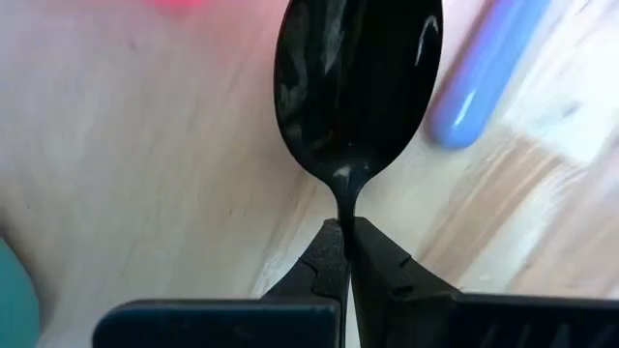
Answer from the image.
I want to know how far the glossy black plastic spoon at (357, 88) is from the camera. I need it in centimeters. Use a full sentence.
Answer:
Relative to the camera, the glossy black plastic spoon at (357, 88) sits at a depth of 9.3 cm.
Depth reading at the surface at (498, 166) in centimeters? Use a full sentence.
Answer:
The z-distance from the camera to the surface at (498, 166) is 11.6 cm.
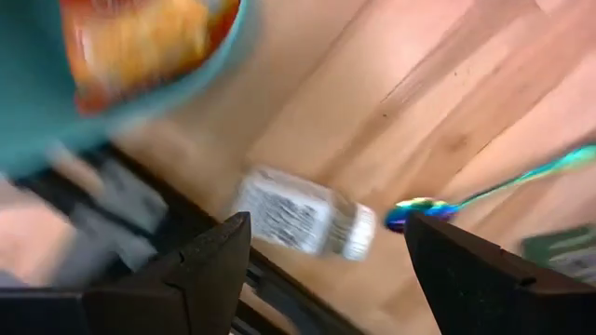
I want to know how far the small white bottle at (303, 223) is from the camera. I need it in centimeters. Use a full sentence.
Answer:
Relative to the camera, the small white bottle at (303, 223) sits at a depth of 21.8 cm.
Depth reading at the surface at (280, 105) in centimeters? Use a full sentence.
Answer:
The z-distance from the camera to the surface at (280, 105) is 23.3 cm.
